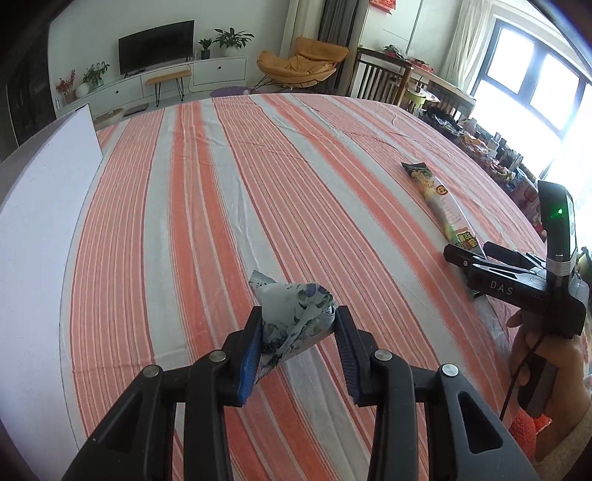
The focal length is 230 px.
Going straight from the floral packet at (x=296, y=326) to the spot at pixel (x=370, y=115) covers 52 cm.
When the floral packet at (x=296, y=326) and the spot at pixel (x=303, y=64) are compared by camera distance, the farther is the spot at pixel (x=303, y=64).
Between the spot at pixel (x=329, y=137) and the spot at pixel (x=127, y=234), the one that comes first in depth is the spot at pixel (x=127, y=234).
